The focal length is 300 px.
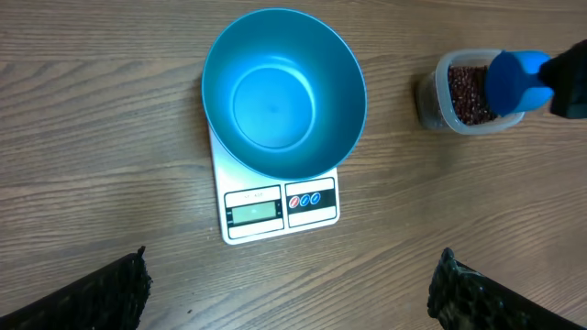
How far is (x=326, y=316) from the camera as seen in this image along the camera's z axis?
39.2 centimetres

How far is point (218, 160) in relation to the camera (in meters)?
0.34

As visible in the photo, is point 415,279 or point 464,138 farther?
point 464,138

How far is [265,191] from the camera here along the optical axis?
0.35m

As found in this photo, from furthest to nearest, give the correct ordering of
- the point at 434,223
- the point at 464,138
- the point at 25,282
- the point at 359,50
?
1. the point at 464,138
2. the point at 434,223
3. the point at 359,50
4. the point at 25,282

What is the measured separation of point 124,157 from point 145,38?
0.14 m

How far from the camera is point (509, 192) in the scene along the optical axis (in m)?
0.53

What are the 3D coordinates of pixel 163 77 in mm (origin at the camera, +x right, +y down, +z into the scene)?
(-150, -102, 341)

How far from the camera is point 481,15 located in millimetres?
531

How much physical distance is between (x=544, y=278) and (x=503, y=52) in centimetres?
43.4

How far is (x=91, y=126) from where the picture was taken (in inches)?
12.31

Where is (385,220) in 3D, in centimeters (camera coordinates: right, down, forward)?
(13.3, 8.0, 43.4)

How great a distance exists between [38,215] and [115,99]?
0.455ft

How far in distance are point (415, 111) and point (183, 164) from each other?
1.144ft

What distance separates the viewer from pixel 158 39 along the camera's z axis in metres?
0.34

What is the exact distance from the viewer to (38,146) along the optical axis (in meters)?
0.30
